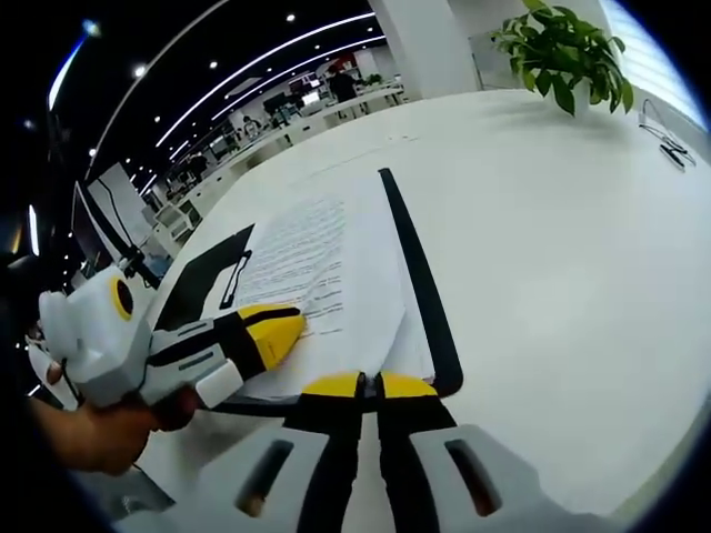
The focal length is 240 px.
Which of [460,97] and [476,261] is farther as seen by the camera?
[460,97]

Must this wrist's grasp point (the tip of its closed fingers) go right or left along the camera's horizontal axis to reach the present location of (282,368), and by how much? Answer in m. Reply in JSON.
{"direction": "left", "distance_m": 0.062}

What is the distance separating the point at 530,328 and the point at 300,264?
20.1cm

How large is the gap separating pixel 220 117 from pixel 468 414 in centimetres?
657.5

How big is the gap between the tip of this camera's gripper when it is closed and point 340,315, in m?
0.053

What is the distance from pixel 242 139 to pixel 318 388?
20.192 feet

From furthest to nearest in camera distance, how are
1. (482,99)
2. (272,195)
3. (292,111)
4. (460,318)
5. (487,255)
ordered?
(292,111) → (482,99) → (272,195) → (487,255) → (460,318)

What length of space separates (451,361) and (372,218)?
16.0 centimetres

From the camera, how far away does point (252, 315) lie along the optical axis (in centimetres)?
16.0

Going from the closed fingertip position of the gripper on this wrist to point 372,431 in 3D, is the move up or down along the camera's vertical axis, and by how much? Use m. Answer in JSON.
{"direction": "down", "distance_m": 0.028}

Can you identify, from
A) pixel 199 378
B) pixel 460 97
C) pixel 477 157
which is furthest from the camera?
pixel 460 97

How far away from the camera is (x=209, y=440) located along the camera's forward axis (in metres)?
0.130

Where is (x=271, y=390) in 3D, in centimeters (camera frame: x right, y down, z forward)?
(-6.4, 8.1, 13.8)

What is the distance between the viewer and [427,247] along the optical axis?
0.194 metres

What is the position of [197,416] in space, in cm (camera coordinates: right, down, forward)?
(-16.2, 14.0, 15.0)

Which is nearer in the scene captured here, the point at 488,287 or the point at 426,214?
the point at 488,287

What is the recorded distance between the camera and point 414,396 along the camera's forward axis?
0.273 ft

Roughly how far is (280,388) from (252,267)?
0.170 m

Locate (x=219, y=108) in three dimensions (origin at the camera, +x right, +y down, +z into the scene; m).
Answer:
(-3.535, -3.998, 3.821)

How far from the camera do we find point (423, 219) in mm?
221

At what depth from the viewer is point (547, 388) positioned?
3.45 inches

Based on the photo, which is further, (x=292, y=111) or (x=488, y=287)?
(x=292, y=111)

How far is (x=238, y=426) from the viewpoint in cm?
13.4

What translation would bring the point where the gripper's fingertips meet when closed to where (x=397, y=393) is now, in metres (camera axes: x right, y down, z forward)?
(0.009, -0.012, -0.040)

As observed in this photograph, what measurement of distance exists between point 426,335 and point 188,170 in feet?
18.004

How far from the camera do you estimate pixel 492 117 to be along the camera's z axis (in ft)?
1.312

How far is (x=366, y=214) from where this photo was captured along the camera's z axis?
0.243 m
